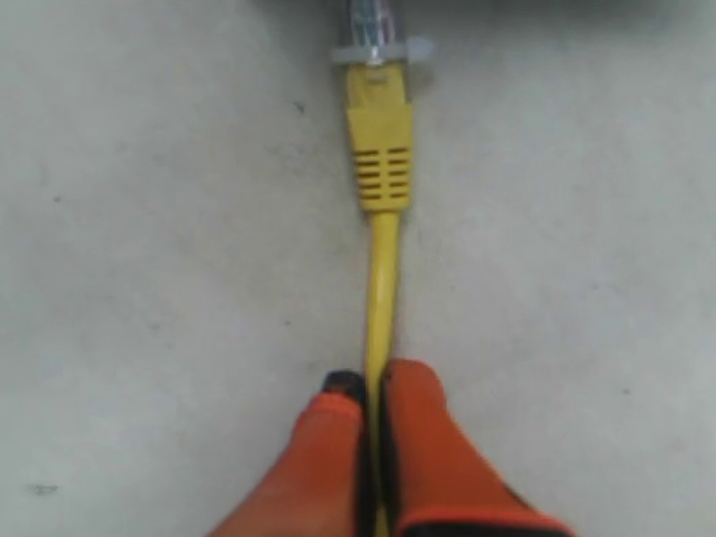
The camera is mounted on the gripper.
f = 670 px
Query: what depth is the spot at column 97, row 485 at
Measure in mm.
Result: 132
Query: How far away from the viewer does the spot at column 34, row 325 sit, in mm?
Result: 125
Query: How far is the spot at column 187, row 506 from me, looking through this camera, in mm?
Result: 135
Query: How far away from the viewer does the spot at column 86, row 17 sit, in mm?
Result: 114
